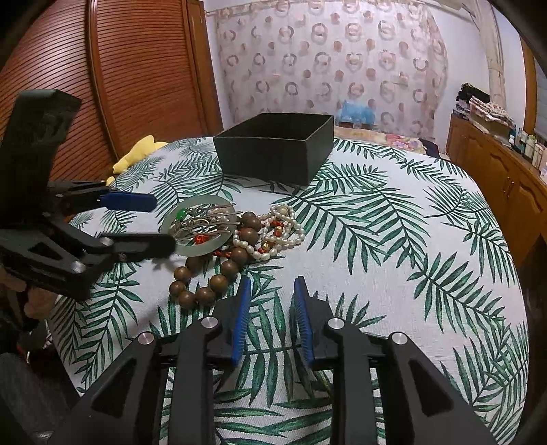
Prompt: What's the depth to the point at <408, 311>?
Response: 116mm

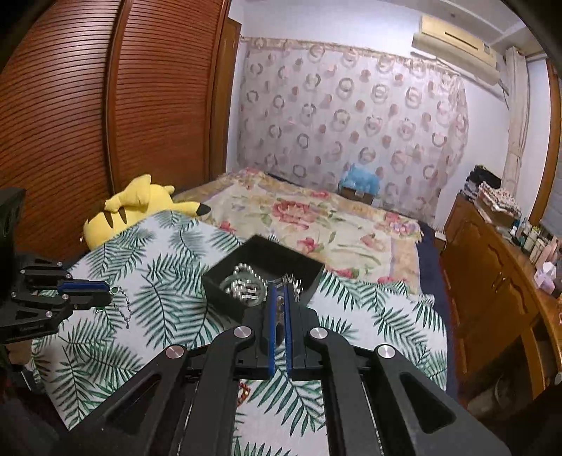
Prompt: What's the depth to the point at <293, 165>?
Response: 2131mm

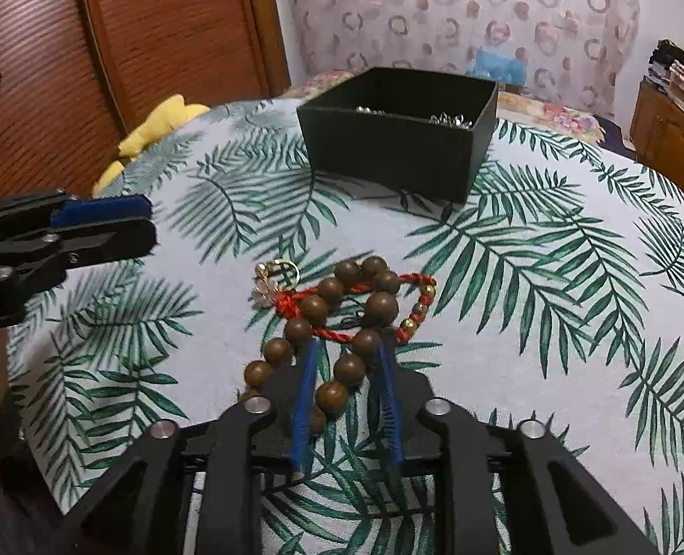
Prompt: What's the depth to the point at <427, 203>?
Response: 202mm

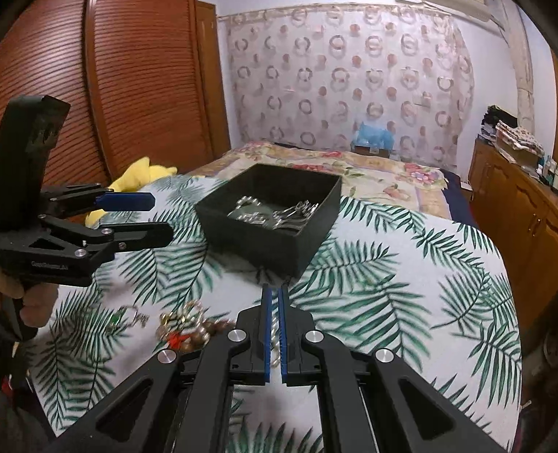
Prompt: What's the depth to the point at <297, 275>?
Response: 209mm

